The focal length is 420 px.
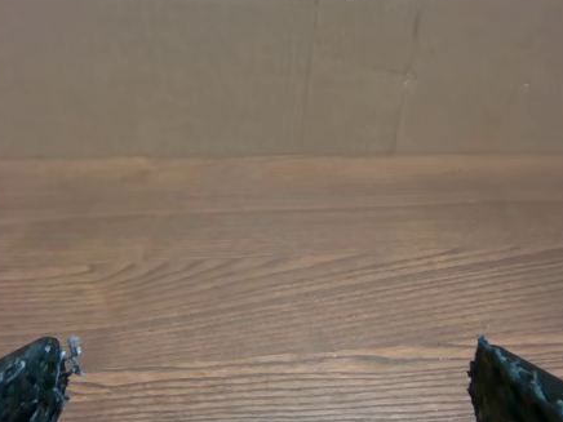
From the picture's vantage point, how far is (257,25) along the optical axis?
1.788ft

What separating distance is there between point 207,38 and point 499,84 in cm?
43.6

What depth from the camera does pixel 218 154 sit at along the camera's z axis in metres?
0.619

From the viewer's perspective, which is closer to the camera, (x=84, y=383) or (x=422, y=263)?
(x=84, y=383)

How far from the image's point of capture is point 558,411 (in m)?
0.068

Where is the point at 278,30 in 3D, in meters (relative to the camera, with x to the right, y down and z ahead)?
(-0.005, -0.238, 0.552)

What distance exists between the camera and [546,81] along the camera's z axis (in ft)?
2.117

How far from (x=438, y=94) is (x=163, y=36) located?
40.0cm

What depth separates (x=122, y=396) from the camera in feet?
0.883

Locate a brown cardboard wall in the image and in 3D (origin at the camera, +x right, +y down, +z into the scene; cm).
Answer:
(273, 58), at (-1.2, -20.6, 56.8)

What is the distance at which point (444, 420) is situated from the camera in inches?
10.60

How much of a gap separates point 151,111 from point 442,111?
429 mm

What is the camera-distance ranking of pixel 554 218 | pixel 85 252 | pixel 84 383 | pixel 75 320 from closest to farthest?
pixel 84 383 < pixel 75 320 < pixel 85 252 < pixel 554 218

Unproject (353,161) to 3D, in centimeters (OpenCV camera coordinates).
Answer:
(10.6, -7.3, 62.7)

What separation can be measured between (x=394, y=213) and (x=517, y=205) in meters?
0.169

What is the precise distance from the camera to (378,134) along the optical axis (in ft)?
2.117

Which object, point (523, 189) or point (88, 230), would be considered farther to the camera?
point (523, 189)

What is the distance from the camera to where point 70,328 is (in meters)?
0.317
